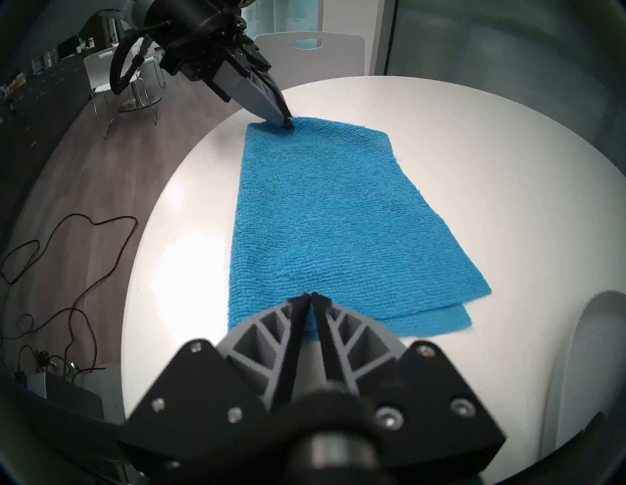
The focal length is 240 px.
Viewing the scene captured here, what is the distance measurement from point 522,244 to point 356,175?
0.467 ft

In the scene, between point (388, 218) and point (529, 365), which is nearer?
point (529, 365)

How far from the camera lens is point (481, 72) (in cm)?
69.7

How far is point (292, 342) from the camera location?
0.085 metres

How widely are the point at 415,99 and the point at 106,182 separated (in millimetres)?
1976

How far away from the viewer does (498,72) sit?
0.642 m

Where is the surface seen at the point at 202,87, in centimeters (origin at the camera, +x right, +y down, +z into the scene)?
(-148.7, -205.6, 303.4)

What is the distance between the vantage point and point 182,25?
0.549 ft

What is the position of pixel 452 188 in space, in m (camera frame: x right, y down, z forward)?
(0.127, -0.043, 0.203)

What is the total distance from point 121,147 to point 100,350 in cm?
184.9

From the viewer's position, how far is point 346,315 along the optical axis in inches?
3.65

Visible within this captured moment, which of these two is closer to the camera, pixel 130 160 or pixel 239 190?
pixel 239 190

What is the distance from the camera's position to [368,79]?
468 millimetres

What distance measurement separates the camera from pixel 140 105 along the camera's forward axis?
2.558 meters

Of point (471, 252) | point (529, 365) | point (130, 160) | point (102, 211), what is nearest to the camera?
point (529, 365)

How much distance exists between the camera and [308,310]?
11.4cm

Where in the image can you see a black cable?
[120, 257]

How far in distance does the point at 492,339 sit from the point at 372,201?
4.62 inches
